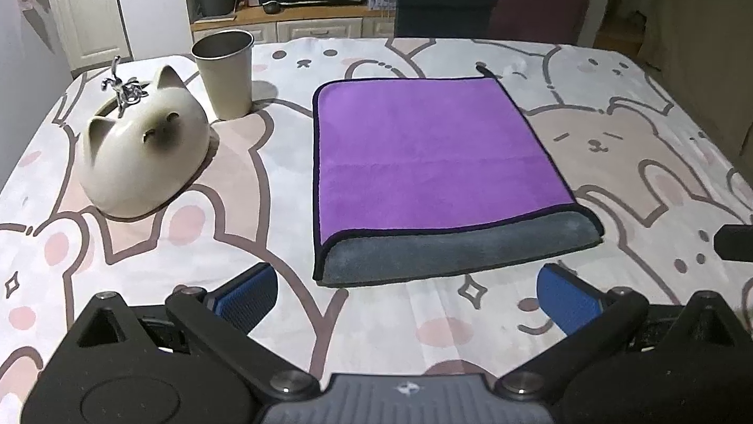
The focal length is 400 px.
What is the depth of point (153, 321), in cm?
8.3
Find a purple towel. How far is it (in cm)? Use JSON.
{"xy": [415, 157], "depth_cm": 46.9}
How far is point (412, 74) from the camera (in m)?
0.618
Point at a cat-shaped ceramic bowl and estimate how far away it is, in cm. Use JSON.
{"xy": [137, 159], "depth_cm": 33.3}
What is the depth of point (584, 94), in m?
0.635
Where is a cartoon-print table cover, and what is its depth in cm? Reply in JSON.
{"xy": [635, 159], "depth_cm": 51.7}
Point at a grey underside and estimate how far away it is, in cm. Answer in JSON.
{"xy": [383, 257], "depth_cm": 34.9}
